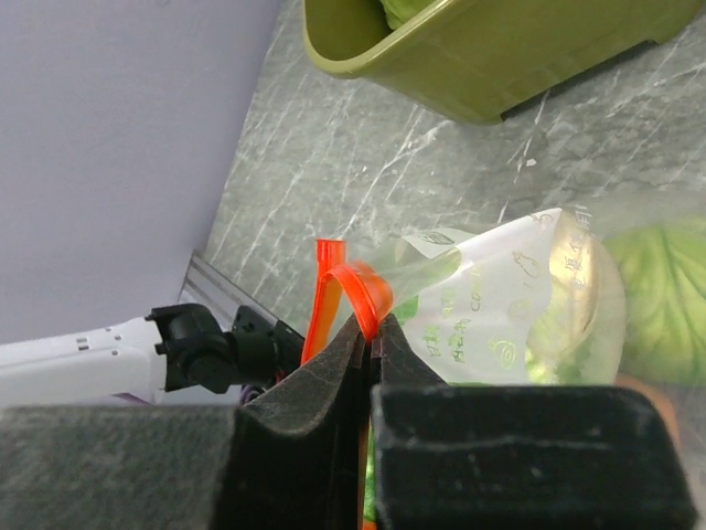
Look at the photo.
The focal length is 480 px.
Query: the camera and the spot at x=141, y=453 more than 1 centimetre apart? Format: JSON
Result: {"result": true}
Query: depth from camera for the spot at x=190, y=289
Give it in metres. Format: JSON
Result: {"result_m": 0.809}
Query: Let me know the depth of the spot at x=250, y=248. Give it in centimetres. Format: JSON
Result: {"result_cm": 69.8}
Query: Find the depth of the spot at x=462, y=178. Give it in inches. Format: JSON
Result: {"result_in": 17.4}
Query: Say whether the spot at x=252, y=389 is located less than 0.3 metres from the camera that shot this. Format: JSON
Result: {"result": false}
